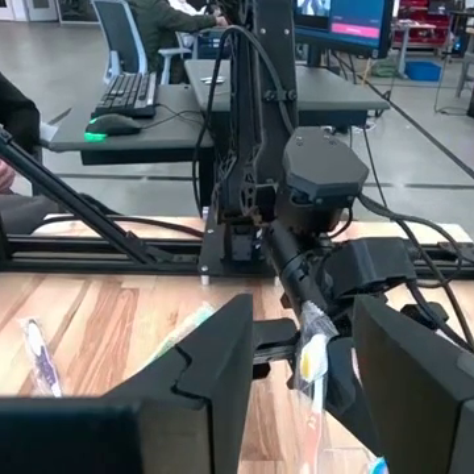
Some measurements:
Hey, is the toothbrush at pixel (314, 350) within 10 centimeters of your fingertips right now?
no
